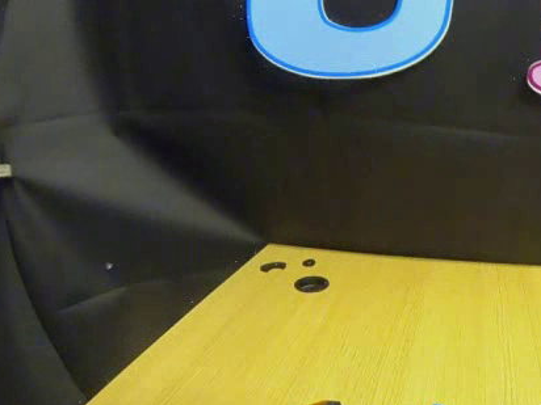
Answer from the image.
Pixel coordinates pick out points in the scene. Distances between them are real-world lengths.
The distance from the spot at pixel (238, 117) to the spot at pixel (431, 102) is 293 mm.
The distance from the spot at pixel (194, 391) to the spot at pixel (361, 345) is 203 mm.
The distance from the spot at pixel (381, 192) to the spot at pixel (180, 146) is 351 mm.
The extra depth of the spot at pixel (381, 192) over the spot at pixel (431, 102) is 93 mm.
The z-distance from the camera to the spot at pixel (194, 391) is 407 mm.
